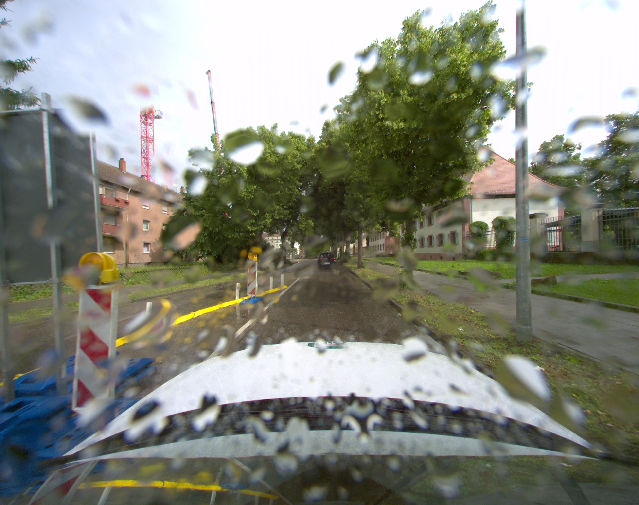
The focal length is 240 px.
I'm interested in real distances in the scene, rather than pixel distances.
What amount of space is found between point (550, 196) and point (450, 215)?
32.2 ft

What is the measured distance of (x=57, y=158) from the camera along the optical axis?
230cm

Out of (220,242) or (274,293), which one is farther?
(220,242)

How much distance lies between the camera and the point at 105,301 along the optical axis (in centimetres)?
219

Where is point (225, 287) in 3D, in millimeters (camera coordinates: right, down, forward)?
(-3049, 1128, 7437)

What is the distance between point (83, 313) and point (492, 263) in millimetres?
20791

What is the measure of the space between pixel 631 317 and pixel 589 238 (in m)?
13.6

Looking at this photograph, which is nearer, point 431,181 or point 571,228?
point 431,181

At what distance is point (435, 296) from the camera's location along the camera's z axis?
22.5ft

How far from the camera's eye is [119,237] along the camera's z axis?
2535cm

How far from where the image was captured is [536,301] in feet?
18.9

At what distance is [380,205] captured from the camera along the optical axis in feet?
30.7

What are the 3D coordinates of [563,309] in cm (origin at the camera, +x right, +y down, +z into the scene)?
(504, 121, 503)

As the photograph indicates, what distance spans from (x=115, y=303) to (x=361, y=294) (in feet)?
23.1

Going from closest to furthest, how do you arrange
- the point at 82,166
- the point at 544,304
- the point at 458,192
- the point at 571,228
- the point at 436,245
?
the point at 82,166 < the point at 544,304 < the point at 458,192 < the point at 571,228 < the point at 436,245

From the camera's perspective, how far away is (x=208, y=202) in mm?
20322

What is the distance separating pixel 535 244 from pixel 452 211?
12.3m

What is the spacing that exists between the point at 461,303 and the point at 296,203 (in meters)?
25.6

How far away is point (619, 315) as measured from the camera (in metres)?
4.41

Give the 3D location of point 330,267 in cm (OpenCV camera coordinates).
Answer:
(57, 143, 2124)

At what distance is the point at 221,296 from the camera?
733cm

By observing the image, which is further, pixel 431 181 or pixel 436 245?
pixel 436 245

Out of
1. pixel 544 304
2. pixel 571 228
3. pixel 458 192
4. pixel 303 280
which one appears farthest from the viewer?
pixel 571 228
